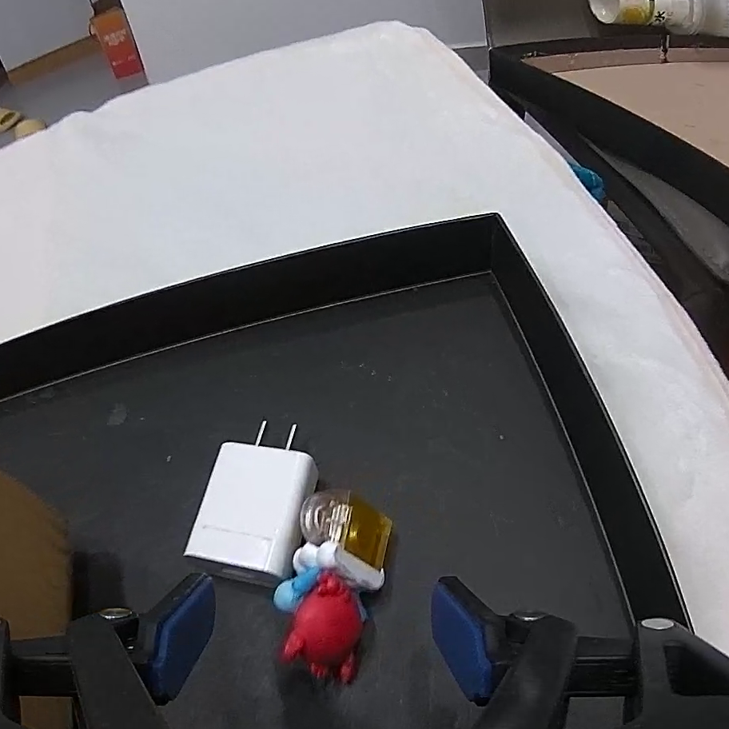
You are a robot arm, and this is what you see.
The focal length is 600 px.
gripper aperture needed for the pink figurine?
20mm
Which of the pink figurine and the black tray at 422,361 is at the greater distance from the camera?
the black tray
